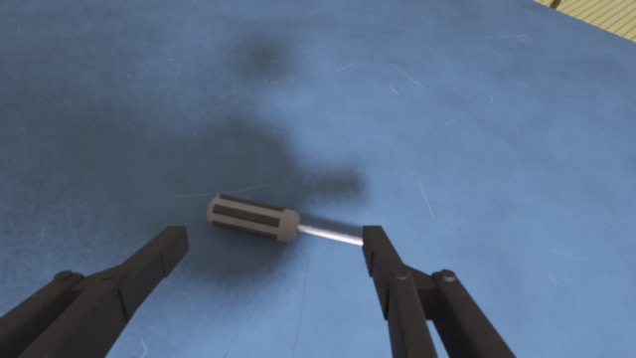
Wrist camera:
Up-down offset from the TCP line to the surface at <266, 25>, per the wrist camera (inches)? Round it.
A correction of 5in up.

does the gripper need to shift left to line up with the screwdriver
yes

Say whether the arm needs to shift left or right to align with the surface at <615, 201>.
Looks like right.

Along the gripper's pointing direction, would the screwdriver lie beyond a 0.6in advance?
yes

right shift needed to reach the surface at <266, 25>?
no

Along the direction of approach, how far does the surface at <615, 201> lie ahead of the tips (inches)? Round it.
3in from the fingertips.

